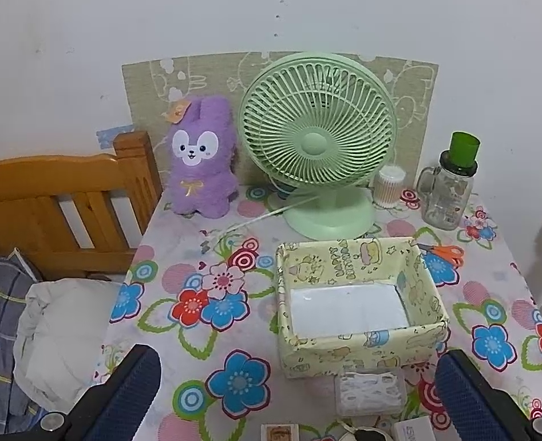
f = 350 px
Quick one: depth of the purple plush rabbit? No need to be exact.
0.62 meters
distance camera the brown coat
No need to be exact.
No brown coat in view, so I can't say.
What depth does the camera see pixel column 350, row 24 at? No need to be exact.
0.54 meters
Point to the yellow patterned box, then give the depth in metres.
column 362, row 353, 0.37 meters
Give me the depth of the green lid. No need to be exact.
0.52 meters
